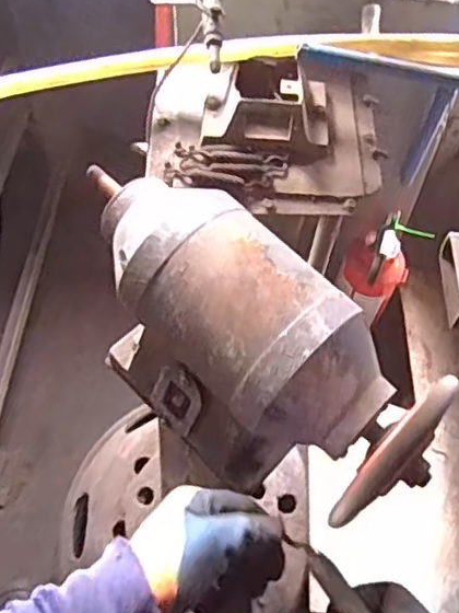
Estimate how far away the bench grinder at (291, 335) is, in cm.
55.4
